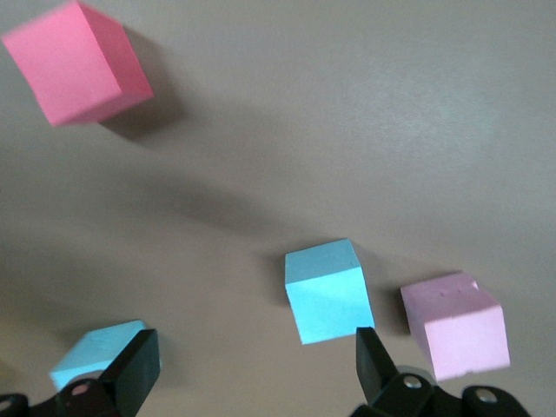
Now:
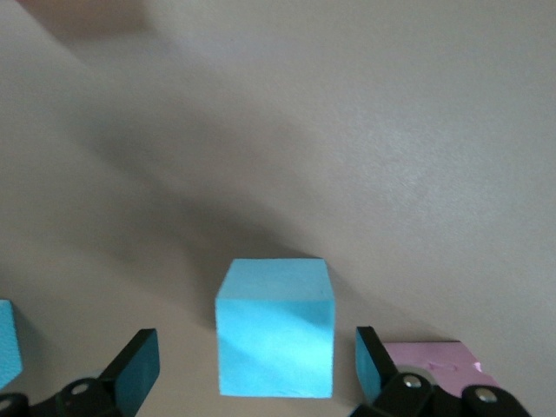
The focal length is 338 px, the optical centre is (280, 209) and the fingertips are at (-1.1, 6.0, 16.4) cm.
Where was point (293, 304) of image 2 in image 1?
[334, 276]
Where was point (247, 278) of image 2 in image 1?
[299, 265]
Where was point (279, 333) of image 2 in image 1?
[330, 296]
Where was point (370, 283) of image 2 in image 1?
[385, 247]
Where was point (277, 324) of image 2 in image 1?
[328, 291]
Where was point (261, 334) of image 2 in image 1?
[320, 299]
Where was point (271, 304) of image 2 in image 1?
[320, 279]
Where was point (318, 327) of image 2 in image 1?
[355, 287]
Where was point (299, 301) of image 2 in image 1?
[338, 272]
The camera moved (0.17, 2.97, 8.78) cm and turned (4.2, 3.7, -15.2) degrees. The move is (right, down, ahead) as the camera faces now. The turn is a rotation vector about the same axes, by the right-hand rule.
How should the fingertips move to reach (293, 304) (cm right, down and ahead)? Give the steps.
In image 1: (334, 276)
Lens distortion: small
Corrected for the turn = (334, 276) rotated by (-4.2, -3.7, 15.2) degrees = (290, 311)
Disparity in y = 311 − 304 = 7 px, too small to triangulate
Estimated depth ≈ 16.8 cm
Right of the camera = (x − centre x) × depth / focal length = (293 − 280) × 16.8 / 338 = 0.6 cm
Down from the camera = (y − centre y) × depth / focal length = (304 − 209) × 16.8 / 338 = 4.7 cm
From the fingertips = (right, down, depth) − fingertips = (0.6, 4.7, 16.8) − (-1.1, 6.0, 16.4) = (1.7, -1.3, 0.4) cm
Is that point where the fingertips would close? maybe
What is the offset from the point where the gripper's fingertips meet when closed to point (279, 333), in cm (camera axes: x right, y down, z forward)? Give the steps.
In image 1: (330, 296)
Lens distortion: small
Corrected for the turn = (330, 296) rotated by (-4.2, -3.7, 15.2) degrees = (281, 330)
Disparity in y = 330 − 333 = -3 px, too small to triangulate
Estimated depth ≈ 17.2 cm
Right of the camera = (x − centre x) × depth / focal length = (279 − 280) × 17.2 / 338 = -0.1 cm
Down from the camera = (y − centre y) × depth / focal length = (333 − 209) × 17.2 / 338 = 6.3 cm
From the fingertips = (right, down, depth) − fingertips = (-0.1, 6.3, 17.2) − (-1.1, 6.0, 16.4) = (1.0, 0.3, 0.8) cm
Is that point where the fingertips would close? maybe
